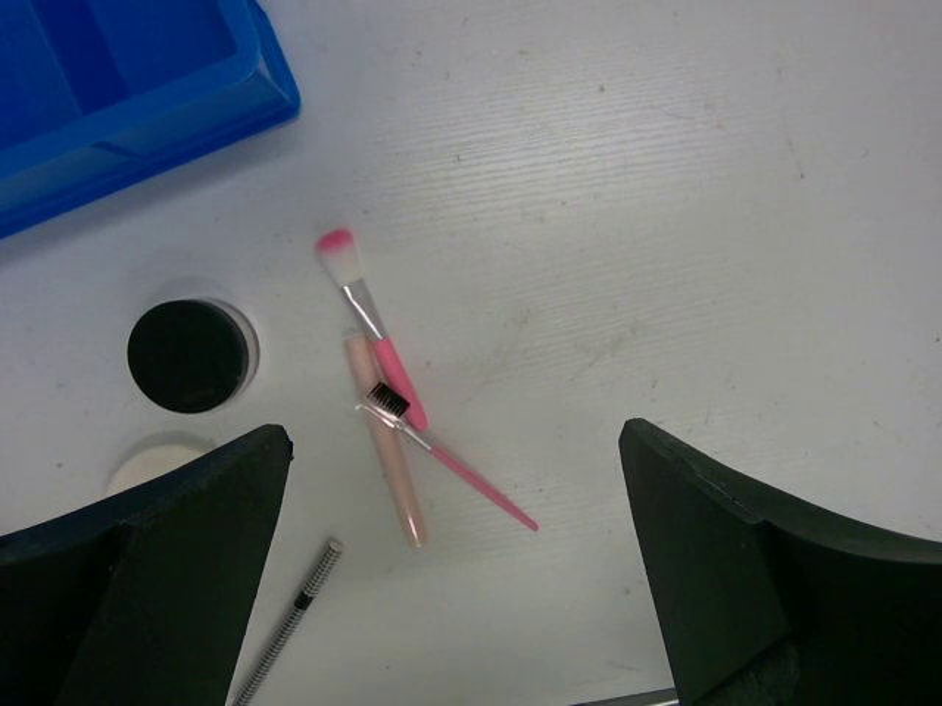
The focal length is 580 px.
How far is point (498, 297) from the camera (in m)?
0.332
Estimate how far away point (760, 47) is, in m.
0.315
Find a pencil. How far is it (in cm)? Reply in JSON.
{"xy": [286, 630], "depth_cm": 35.5}
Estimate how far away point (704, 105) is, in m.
0.319
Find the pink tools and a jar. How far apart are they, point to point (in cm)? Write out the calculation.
Pink tools: pixel (386, 369), depth ≈ 33.0 cm
Jar: pixel (189, 356), depth ≈ 30.5 cm
Offset in the image plane ≈ 10.1 cm
Depth offset = 33.0 - 30.5 = 2.5 cm
Distance = √(offset in the image plane² + depth offset²) = √(10.1² + 2.5²) = 10.4 cm
